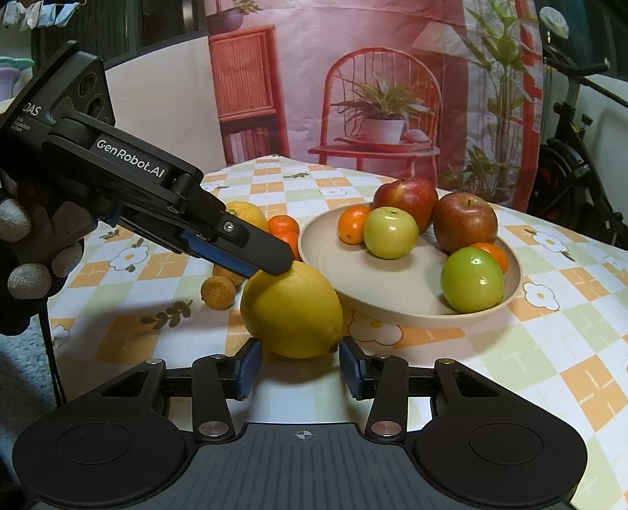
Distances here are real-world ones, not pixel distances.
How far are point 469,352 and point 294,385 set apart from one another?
0.120m

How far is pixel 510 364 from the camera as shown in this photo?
0.157m

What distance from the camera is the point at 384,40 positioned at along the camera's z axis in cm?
69.7

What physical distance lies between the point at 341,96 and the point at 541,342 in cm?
90.6

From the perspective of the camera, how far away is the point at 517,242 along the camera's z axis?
0.286 m

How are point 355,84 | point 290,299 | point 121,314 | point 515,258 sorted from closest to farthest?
point 290,299
point 515,258
point 121,314
point 355,84

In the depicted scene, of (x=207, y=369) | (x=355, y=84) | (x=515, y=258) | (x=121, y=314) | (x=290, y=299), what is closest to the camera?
(x=207, y=369)

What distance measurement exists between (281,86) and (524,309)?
892mm

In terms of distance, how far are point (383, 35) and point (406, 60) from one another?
0.115 meters

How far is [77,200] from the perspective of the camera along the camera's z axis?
12.8 cm

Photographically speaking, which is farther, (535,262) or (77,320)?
(535,262)

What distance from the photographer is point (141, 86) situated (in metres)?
1.003

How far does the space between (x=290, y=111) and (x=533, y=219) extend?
30.32 inches

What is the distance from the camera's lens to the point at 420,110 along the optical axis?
33.41 inches

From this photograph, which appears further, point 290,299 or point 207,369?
point 290,299

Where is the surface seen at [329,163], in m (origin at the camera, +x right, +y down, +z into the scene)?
(0.098, -0.378, 0.954)

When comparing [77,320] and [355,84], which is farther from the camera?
[355,84]

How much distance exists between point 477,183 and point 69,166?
1.279 meters

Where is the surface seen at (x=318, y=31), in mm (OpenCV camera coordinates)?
(57, -752, 680)

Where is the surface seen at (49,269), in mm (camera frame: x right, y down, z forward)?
(-151, -2, 128)

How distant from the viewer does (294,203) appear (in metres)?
0.406

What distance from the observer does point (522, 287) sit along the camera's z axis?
0.715 feet

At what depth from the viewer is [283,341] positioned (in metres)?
0.162
